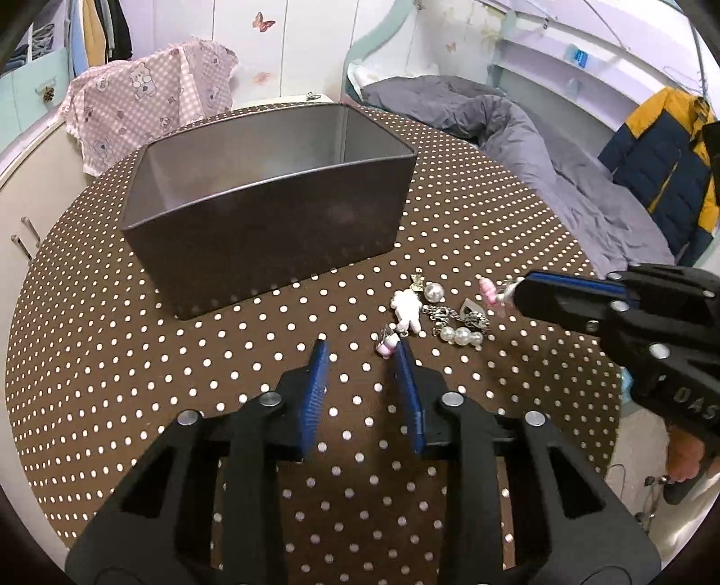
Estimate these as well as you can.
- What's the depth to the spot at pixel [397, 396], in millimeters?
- about 119 millimeters
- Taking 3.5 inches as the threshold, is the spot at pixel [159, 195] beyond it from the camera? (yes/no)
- yes
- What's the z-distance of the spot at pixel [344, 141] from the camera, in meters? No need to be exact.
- about 0.19 meters
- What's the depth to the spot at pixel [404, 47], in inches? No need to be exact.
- about 49 inches
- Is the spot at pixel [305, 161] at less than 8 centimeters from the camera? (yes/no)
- no
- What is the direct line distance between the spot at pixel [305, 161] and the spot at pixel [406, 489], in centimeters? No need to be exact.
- about 22 centimeters
